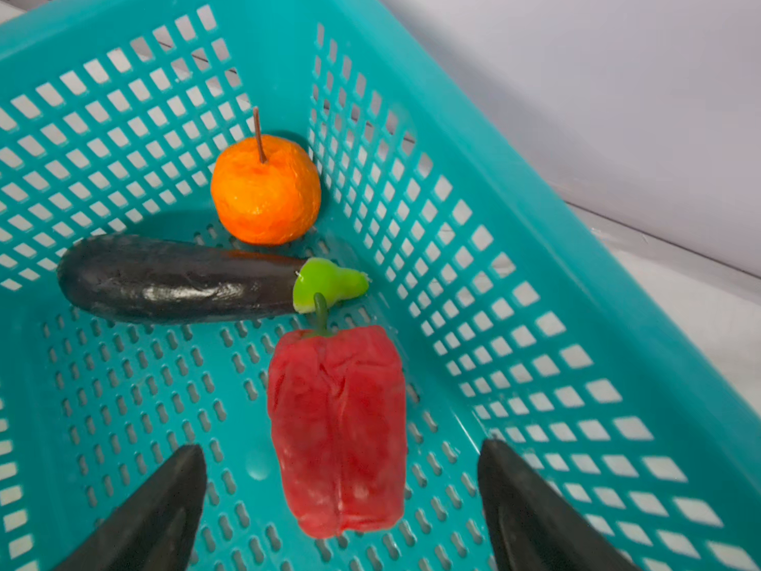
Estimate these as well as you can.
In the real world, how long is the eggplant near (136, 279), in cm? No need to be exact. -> 14 cm
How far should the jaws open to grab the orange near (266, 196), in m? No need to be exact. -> 0.06 m
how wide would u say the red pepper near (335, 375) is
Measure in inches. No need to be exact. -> 2 in
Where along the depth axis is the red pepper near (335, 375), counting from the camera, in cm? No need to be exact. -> 13 cm
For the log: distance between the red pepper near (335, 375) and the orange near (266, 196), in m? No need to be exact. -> 0.09 m
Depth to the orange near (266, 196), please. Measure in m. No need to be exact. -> 0.17 m
